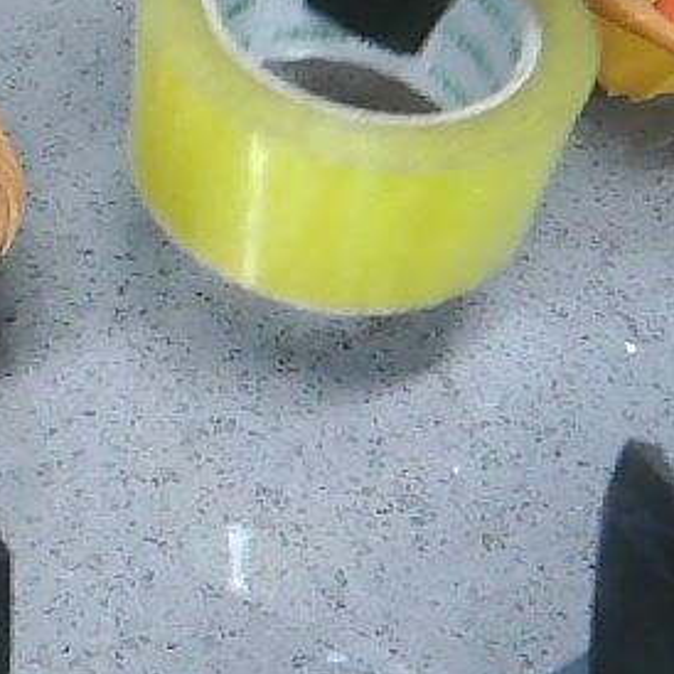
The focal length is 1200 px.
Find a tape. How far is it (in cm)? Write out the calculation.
Position in the image: (343, 205)
Endpoints: (141, 22), (547, 180)
Apparent size = √((547 - 141)² + (180 - 22)²) = 436 px
True size ≈ 10.3 cm
Distance from the camera = focal length × true size / apparent size = 1200 × 10.3 / 436 = 28.3 cm
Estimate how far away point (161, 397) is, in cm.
33.8
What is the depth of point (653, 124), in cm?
43.7
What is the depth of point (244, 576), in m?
0.307
